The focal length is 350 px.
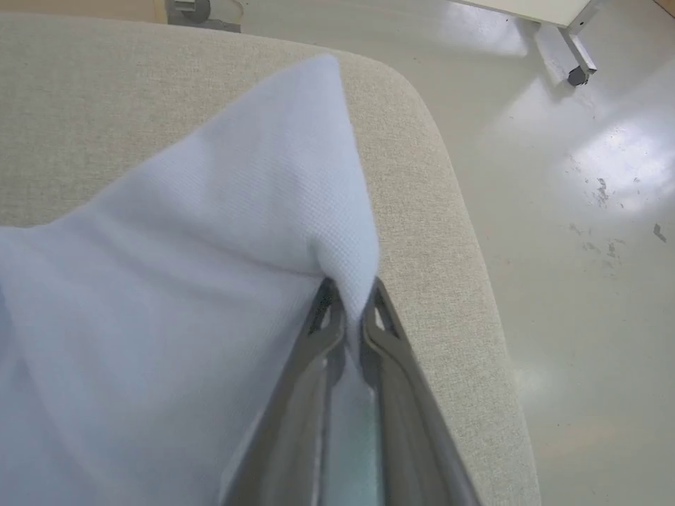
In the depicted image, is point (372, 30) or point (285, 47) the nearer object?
point (285, 47)

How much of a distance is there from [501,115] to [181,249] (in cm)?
104.9

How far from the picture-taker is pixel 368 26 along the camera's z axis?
0.94 metres

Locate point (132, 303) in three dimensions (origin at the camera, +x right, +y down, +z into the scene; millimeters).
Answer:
(-79, 20, 133)

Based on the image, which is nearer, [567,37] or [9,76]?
[9,76]

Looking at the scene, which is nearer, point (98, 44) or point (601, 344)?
point (98, 44)

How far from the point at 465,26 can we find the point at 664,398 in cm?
114.1

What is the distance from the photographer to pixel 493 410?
0.803ft

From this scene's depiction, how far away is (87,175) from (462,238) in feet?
0.90

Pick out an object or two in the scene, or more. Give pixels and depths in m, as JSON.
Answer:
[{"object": "thin garment", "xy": [170, 281], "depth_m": 0.126}]

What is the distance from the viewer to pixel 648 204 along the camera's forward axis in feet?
3.17

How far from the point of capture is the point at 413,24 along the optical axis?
1.01 meters

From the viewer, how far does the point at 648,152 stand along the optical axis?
1.07 meters

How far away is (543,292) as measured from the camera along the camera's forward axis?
0.76 metres

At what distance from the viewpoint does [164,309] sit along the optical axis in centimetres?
12.8

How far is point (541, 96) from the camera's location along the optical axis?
104.1 centimetres

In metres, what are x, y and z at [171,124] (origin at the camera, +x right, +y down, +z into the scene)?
(-0.115, -0.089, 0.239)

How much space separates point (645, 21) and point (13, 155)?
231.2cm
